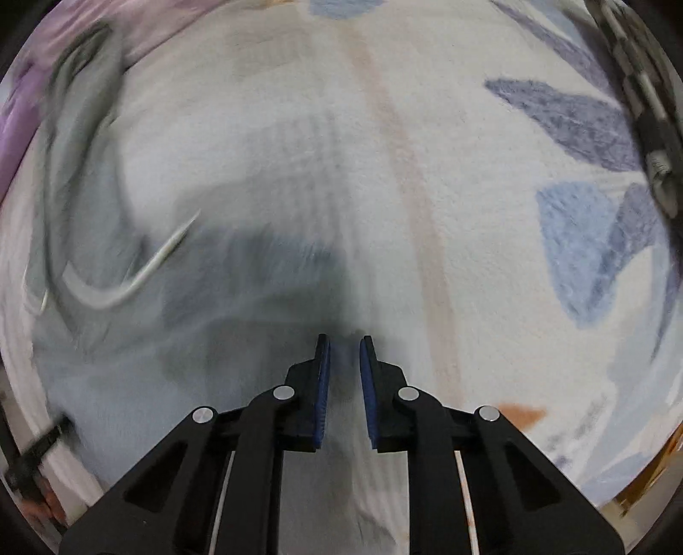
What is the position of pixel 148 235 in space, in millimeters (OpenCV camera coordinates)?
(-120, -25, 125)

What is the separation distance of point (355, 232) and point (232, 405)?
0.365 ft

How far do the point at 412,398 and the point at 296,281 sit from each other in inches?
2.87

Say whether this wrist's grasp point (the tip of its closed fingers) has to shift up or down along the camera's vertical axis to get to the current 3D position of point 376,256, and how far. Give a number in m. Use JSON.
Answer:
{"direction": "up", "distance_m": 0.046}

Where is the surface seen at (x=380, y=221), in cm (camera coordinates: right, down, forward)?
(1.6, -2.5, 11.8)

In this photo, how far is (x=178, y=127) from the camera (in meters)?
0.125

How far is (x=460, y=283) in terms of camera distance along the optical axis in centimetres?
11.4

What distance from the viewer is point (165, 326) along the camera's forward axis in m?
0.122

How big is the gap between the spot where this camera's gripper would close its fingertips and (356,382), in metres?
0.019

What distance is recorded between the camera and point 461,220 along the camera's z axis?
0.379 feet

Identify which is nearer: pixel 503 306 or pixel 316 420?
pixel 316 420

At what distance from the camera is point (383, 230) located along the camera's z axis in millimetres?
118

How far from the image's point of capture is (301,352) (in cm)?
11.9

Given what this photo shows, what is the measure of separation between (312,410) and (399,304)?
63mm

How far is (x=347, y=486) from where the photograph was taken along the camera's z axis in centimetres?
11.8

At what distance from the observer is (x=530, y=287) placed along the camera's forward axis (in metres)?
0.112

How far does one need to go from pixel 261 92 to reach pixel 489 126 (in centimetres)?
13.3

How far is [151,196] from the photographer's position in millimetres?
126

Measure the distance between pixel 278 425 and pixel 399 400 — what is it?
36mm

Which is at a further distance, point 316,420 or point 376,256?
point 376,256

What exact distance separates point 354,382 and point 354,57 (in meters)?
0.182

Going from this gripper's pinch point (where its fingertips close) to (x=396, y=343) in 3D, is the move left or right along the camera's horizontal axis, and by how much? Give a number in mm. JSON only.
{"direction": "right", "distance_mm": 22}

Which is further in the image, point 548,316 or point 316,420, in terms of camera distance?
point 548,316

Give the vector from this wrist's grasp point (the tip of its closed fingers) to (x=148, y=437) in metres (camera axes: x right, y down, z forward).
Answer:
(-0.154, 0.088, 0.001)

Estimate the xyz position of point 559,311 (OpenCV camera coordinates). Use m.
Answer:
(0.120, 0.019, 0.110)
